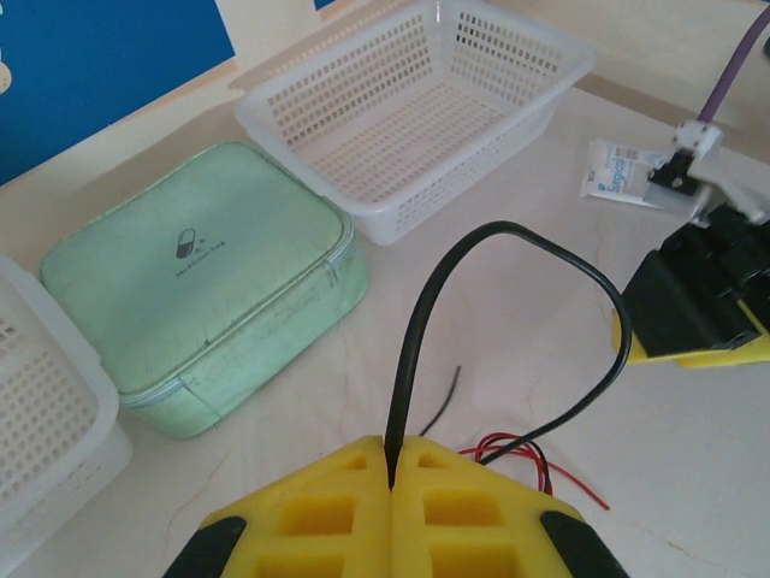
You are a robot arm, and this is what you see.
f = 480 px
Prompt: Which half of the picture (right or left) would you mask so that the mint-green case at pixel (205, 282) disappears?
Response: left

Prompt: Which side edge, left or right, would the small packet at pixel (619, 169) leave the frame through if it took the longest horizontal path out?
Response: left

